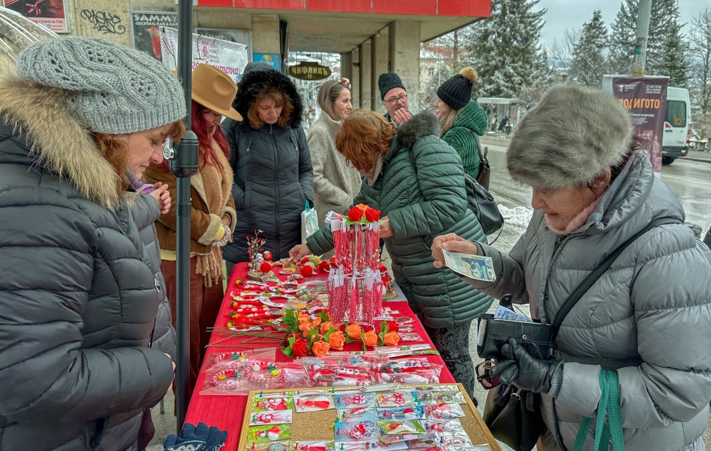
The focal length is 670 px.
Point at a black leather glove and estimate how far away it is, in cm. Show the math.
Position in the image: (524, 368)
Edge pixels: (501, 360), (552, 378)
Size in pixels = √((552 − 501)² + (378 − 360)²) = 54 px
Physical size ≈ 10.8 cm
Distance from the camera = focal length × physical size ÷ size in pixels = 670 × 10.8 ÷ 54 = 134.0 cm
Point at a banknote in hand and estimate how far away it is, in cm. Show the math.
Position in the image: (470, 265)
Edge pixels: (442, 252), (496, 274)
Size in pixels = √((496 − 442)² + (274 − 252)²) = 58 px
Physical size ≈ 13.9 cm
Distance from the camera = focal length × physical size ÷ size in pixels = 670 × 13.9 ÷ 58 = 160.6 cm
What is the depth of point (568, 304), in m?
1.370
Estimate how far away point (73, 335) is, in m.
1.191
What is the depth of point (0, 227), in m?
1.139
